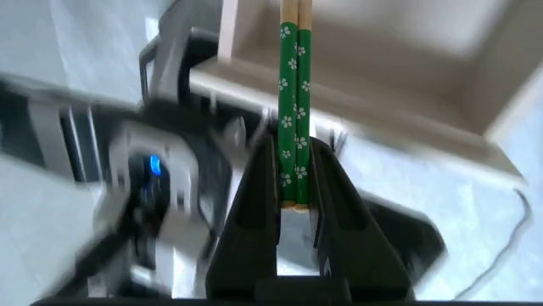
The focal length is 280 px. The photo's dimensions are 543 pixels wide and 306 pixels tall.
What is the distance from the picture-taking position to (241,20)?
339 millimetres

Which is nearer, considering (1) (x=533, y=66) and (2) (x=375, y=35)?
(1) (x=533, y=66)

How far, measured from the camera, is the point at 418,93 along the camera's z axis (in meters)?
0.44

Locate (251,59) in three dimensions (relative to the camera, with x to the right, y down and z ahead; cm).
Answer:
(-2.6, -13.1, 39.3)

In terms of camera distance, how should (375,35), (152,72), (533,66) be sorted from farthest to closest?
(152,72), (375,35), (533,66)

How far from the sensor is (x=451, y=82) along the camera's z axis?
422mm

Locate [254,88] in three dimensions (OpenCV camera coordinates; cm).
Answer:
(-1.7, -7.2, 31.9)

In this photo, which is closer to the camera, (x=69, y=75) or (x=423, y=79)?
(x=423, y=79)

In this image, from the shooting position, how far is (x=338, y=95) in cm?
37.2

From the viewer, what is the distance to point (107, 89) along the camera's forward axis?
109.6 cm

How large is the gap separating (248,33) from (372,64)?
0.666ft

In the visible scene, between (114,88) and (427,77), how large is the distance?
42.49 inches

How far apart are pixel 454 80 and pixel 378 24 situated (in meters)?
0.14

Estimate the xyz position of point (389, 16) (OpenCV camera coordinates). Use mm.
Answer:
(174, -196, 401)

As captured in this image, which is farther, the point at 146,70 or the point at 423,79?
the point at 146,70

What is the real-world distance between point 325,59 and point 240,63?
0.525 ft

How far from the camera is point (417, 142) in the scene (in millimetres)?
305

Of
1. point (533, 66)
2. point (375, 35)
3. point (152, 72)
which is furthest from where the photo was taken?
point (152, 72)

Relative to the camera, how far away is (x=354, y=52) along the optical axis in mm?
439

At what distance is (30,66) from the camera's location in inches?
38.52

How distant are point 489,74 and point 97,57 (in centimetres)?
116.1

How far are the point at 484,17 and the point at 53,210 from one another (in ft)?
5.07

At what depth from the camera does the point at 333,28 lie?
428 mm
